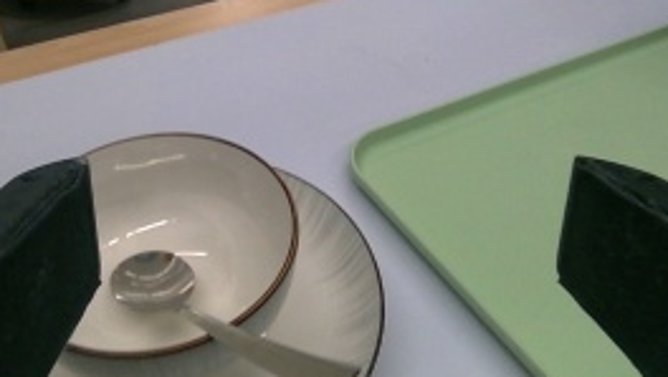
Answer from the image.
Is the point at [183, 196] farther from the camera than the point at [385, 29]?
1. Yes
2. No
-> 2.
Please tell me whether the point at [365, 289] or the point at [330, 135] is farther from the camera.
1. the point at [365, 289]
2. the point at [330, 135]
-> 2.
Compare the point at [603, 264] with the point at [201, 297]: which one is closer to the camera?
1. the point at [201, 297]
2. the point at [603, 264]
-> 2.
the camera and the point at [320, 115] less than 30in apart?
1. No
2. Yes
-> 2.
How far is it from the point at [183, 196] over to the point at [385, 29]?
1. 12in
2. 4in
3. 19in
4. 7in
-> 1.
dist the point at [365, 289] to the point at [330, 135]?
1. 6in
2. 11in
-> 1.
